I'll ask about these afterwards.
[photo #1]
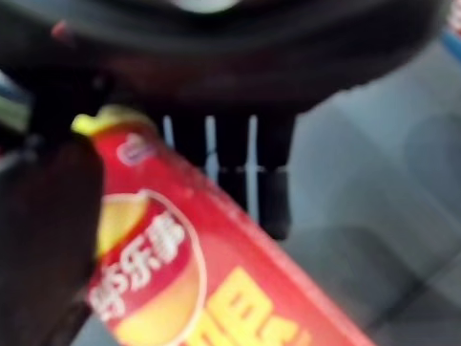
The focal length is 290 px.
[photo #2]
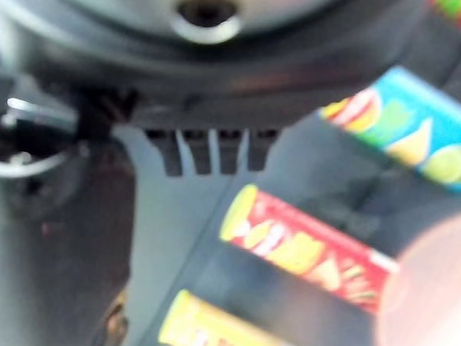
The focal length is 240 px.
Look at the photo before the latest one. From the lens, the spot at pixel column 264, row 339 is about 0.08 meters away.
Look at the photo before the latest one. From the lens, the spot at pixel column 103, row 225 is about 0.08 meters away.
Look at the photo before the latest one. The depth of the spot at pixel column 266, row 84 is 0.06 meters.
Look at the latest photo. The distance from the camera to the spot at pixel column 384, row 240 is 0.32 meters.
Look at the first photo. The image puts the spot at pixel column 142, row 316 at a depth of 0.08 meters.
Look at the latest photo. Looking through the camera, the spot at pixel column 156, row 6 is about 0.04 meters away.
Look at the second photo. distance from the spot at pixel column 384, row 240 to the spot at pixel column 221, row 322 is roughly 0.24 meters
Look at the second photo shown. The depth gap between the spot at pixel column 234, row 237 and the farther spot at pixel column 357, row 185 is 0.13 meters.
